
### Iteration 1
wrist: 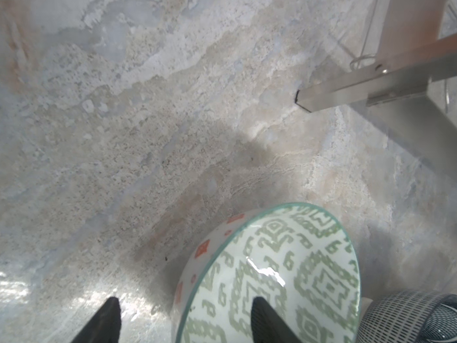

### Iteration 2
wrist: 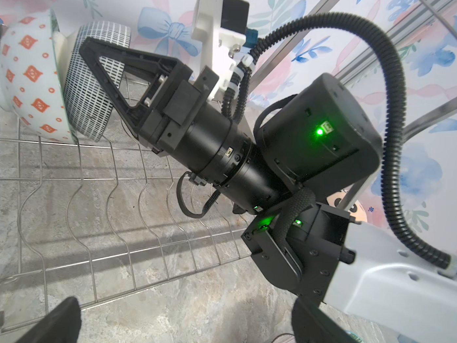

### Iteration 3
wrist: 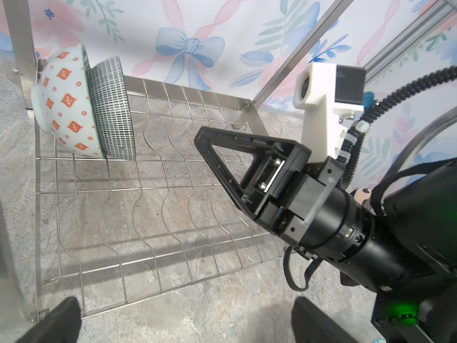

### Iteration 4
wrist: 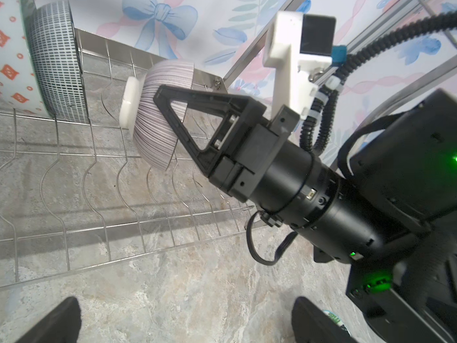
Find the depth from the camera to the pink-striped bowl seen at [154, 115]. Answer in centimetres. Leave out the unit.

19.0

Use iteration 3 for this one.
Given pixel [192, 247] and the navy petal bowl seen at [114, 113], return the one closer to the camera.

navy petal bowl seen at [114, 113]

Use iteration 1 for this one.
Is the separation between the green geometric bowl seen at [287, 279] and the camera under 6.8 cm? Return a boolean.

false

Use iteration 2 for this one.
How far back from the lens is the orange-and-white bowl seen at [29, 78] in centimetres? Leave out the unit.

15.2

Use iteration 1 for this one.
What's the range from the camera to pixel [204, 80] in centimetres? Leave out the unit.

14.7

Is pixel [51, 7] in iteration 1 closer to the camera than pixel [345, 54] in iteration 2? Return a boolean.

true

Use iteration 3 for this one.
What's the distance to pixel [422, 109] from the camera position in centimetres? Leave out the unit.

62.7

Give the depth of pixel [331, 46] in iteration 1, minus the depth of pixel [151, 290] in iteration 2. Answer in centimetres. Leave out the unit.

-3.9

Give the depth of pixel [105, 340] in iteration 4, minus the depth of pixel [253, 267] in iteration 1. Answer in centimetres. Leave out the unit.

5.4

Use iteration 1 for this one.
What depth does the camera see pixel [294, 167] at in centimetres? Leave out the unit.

19.5

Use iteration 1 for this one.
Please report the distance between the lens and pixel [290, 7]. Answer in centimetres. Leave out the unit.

18.6

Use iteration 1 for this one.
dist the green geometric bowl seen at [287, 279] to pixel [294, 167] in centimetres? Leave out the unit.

8.2

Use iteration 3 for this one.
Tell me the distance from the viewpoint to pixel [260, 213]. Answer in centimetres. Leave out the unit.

18.0

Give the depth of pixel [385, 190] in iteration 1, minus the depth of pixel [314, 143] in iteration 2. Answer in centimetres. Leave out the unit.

10.5

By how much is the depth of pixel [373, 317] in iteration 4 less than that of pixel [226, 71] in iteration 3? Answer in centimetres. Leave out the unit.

35.3

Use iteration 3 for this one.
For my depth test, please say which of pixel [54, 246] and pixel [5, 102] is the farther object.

pixel [5, 102]

